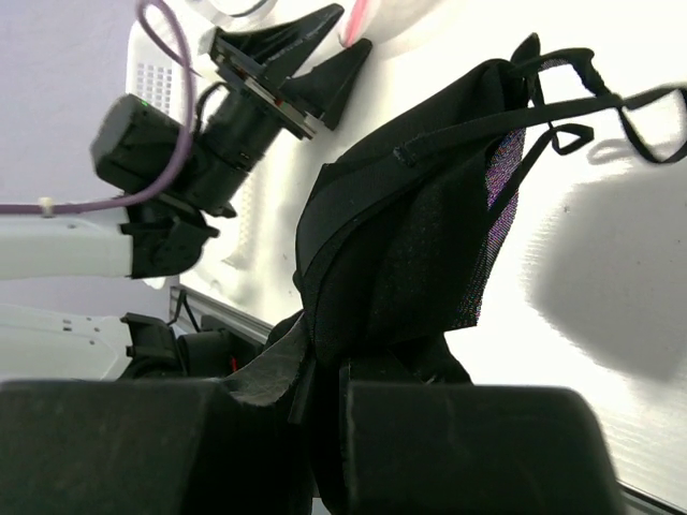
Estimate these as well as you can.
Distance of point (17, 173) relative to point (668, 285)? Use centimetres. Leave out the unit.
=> 83.3
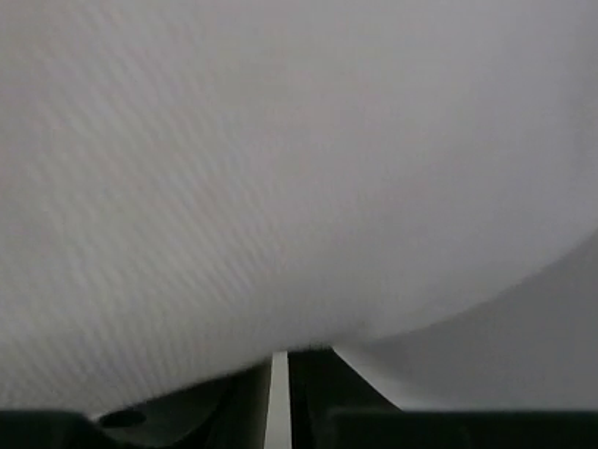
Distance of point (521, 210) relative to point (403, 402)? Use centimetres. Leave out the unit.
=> 6.4
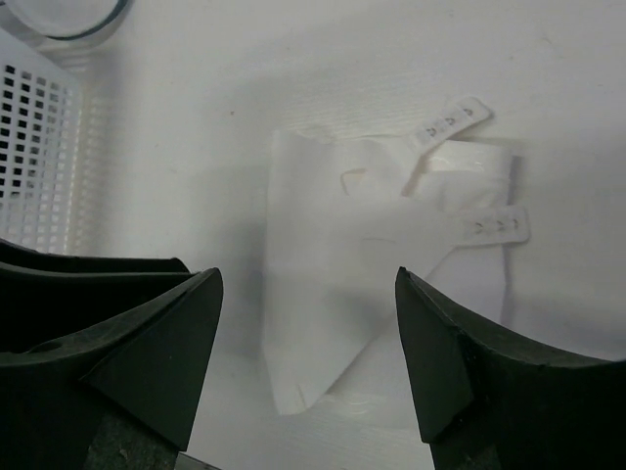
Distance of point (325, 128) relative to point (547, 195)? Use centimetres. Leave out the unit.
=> 13.9
